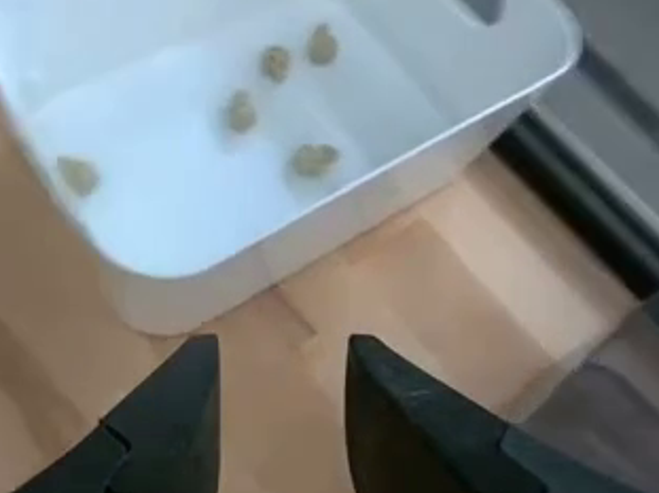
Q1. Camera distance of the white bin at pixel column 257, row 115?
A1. It's about 0.309 meters away.

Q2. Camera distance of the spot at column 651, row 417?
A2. It's about 0.293 meters away.

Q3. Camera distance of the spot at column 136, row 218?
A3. It's about 0.274 meters away.

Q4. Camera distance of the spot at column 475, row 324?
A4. It's about 0.296 meters away.

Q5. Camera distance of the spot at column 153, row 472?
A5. It's about 0.062 meters away.

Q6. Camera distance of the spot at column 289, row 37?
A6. It's about 0.331 meters away.

